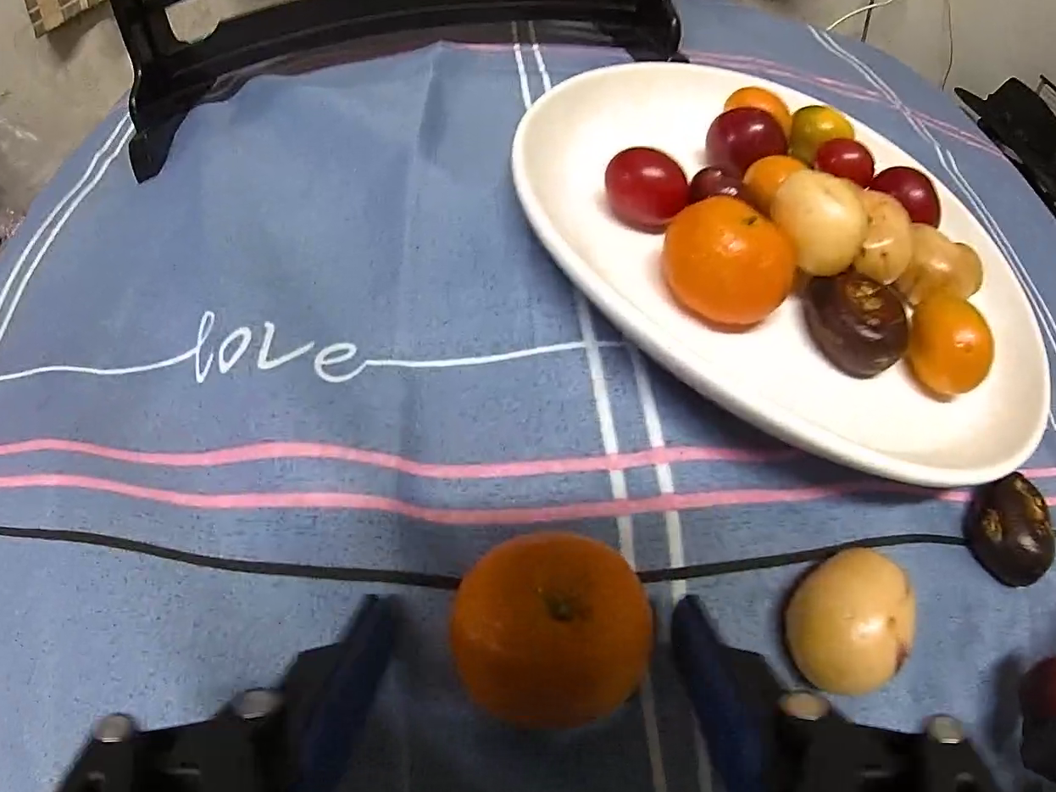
(1) Which is nearer to bumping into the top border of the picture: the large orange mandarin at 550,627 or the cherry tomato at 644,183?
Solution: The cherry tomato
(2) Is the claim 'the white plate at 766,374 is not on the right side of the photo' correct?
Solution: No
(3) Suppose the white plate at 766,374 gets bumped leftward in the photo. Does that move it toward the centre?
Solution: Yes
(4) If a gradient fades the image to black at its bottom edge, which of the large orange mandarin at 550,627 or the cherry tomato at 644,183 would be dimmed more?
Solution: The large orange mandarin
(5) Which would a tape measure from the camera show a bigger reading for, the cherry tomato at 644,183 or the large orange mandarin at 550,627?
Solution: The cherry tomato
